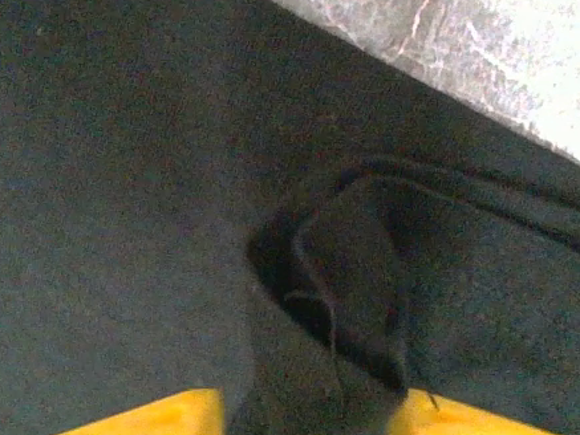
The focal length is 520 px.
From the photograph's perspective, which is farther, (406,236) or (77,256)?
(77,256)

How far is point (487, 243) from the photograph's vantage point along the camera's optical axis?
100mm

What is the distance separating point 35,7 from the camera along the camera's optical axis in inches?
4.03

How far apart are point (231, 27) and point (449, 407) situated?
3.01 inches

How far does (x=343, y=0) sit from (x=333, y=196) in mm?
36

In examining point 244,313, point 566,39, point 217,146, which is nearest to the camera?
point 566,39

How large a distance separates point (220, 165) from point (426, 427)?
0.215 feet

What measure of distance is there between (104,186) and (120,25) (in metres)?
0.04

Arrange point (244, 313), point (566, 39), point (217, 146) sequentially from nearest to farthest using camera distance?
point (566, 39) < point (217, 146) < point (244, 313)

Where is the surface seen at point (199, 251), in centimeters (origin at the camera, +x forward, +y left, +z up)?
(12.4, 2.1, -0.8)

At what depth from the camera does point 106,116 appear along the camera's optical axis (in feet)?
0.36

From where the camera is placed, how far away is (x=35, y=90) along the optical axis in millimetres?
111

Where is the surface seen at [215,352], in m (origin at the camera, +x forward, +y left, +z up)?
(0.139, 0.020, -0.036)

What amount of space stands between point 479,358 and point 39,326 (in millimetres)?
117

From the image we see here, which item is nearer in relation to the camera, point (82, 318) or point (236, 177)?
point (236, 177)

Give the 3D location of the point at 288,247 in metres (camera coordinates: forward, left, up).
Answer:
(0.106, 0.000, -0.006)

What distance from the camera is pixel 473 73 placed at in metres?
0.09

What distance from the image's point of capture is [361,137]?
10.1cm

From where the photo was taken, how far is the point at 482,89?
94 mm

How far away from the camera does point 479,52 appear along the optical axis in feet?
0.30

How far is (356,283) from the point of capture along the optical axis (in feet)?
0.32

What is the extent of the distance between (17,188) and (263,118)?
0.211 ft
